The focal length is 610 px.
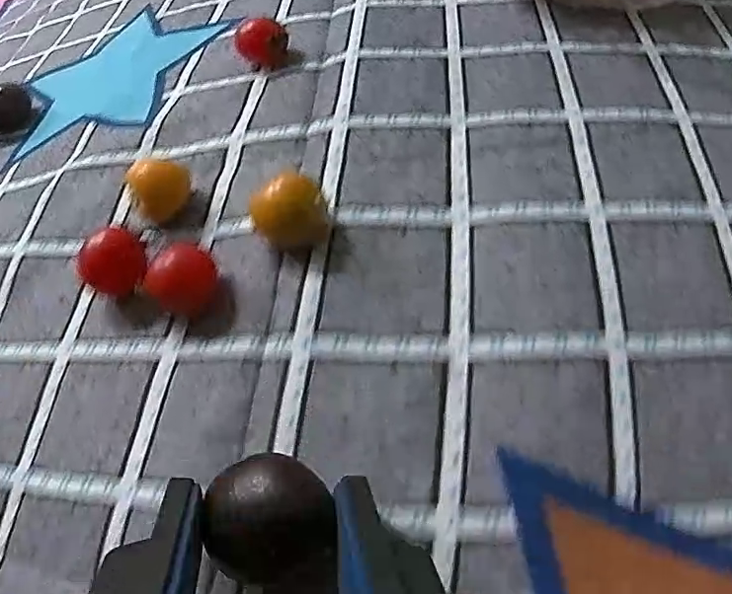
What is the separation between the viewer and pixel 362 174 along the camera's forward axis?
187 mm

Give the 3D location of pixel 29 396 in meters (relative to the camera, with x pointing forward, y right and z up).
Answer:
(0.162, -0.102, -0.029)

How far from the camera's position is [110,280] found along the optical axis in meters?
0.167

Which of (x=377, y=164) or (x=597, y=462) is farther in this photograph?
(x=377, y=164)

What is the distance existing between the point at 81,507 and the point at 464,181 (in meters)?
0.142

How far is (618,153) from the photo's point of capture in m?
0.175

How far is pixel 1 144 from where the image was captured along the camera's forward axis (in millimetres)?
259

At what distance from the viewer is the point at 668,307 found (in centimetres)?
14.2

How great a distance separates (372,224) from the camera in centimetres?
17.5

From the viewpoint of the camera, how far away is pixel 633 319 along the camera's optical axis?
0.467 feet

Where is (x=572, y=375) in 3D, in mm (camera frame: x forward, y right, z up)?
(137, 49, -17)

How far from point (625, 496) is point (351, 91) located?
163 mm

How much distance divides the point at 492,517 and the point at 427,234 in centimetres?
8.0

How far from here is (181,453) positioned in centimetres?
14.2

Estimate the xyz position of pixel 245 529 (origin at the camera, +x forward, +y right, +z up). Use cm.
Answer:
(10.5, -2.2, -4.3)

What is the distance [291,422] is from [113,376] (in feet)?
0.188

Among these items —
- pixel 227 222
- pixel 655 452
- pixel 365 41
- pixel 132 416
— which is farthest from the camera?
pixel 365 41

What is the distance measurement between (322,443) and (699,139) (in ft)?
0.500

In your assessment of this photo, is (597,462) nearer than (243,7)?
Yes

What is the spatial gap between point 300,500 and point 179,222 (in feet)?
0.380

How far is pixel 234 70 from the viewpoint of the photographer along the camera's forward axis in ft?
0.793

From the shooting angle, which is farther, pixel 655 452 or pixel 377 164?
pixel 377 164

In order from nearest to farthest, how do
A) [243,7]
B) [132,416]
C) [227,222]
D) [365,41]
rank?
[132,416] → [227,222] → [365,41] → [243,7]
